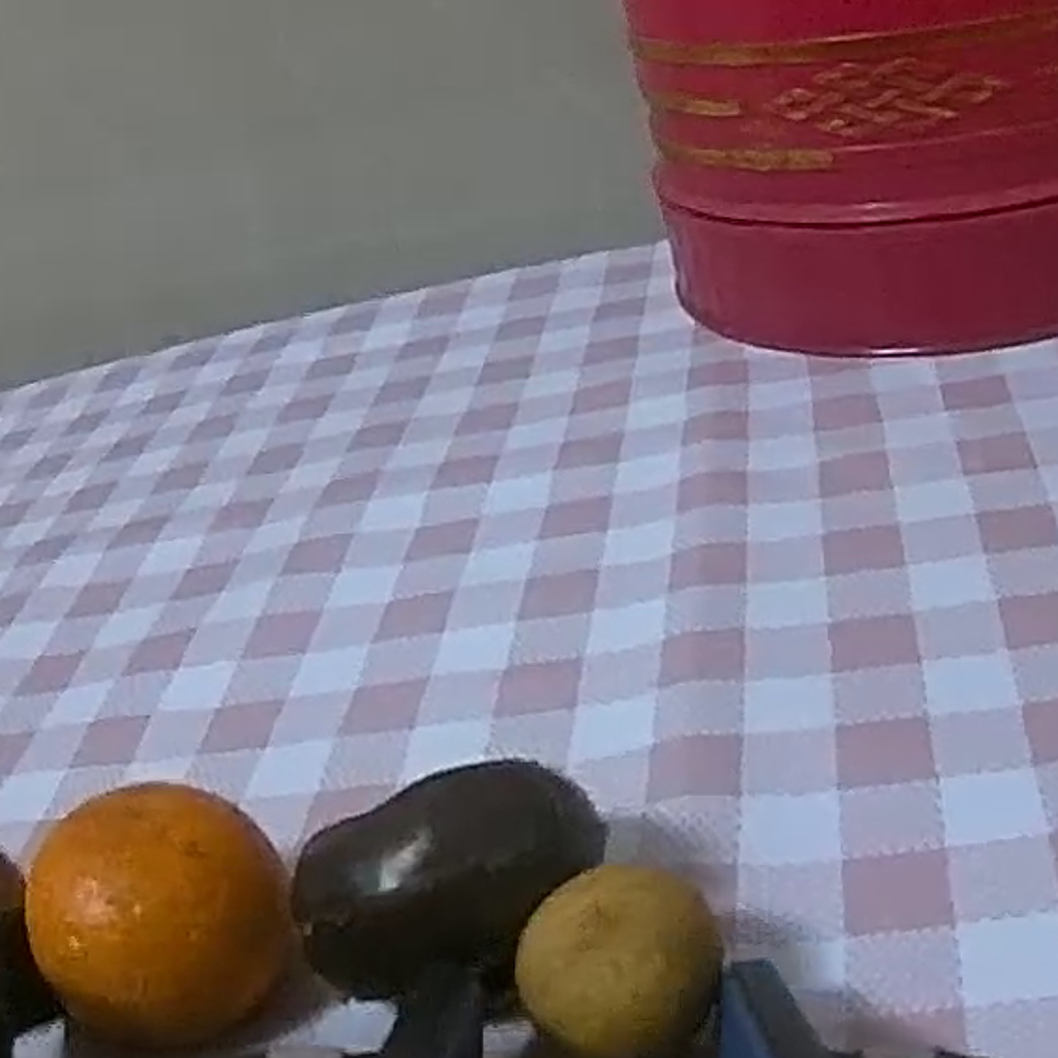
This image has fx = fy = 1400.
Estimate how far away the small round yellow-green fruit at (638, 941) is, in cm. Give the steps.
Physical size ≈ 2.2 cm
Opposite edges: (560, 1046), (684, 880)
Size in pixels = √((684 - 560)² + (1046 - 880)²) = 207 px
Distance from the camera = focal length · physical size / size in pixels = 1400 · 2.2 / 207 = 14.9 cm
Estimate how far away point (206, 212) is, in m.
0.468
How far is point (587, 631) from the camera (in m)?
0.255
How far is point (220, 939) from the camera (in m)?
0.177
